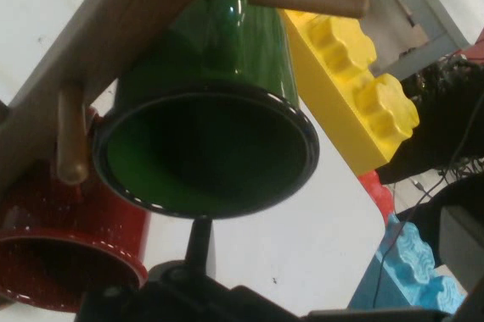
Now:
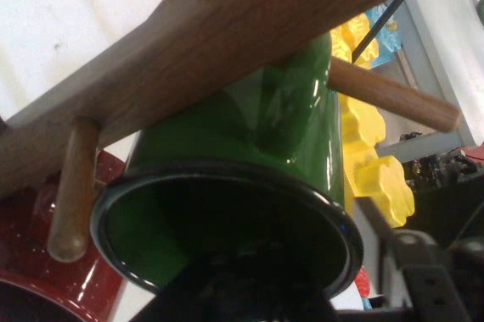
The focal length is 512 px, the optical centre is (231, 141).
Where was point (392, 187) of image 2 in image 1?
[393, 103]
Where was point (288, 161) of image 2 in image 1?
[236, 72]
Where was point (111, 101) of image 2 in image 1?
[83, 60]
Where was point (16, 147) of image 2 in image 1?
[21, 123]
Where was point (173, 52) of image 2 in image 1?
[118, 4]
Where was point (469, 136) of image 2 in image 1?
[461, 37]
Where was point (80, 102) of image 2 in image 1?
[59, 68]
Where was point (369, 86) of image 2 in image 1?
out of view
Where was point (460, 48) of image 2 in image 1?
out of view
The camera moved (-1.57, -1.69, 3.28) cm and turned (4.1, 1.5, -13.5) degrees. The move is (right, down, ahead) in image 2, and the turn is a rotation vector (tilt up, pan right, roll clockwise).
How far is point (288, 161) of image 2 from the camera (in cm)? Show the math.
Same point in image 1: (236, 72)
Lens distortion: small
Without the rotation = (236, 72) rotated by (-4.1, -1.5, 13.5) degrees = (234, 110)
Disparity in x = 234 − 288 = -54 px
Pixels from centre = 234 − 231 = 3 px
Depth = (focal length × move right − pixels from centre × move ahead) / disparity = (512 × (-1.57) − 3 × 3.28) / (-54) = (-803.84 − 9.84) / (-54) = -813.68 / (-54) = 15.1 cm
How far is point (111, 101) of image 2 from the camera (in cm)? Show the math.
Same point in image 1: (83, 60)
Lens distortion: small
Without the rotation = (83, 60) rotated by (-4.1, -1.5, 13.5) degrees = (89, 63)
Disparity in y = 63 − 101 = -38 px
Pixels from centre = 63 − 141 = -78 px
Depth = (focal length × move down − pixels from centre × move ahead) / disparity = (512 × (-1.69) − (-78) × 3.28) / (-38) = (-865.28 − (-255.84)) / (-38) = -609.44 / (-38) = 16.0 cm
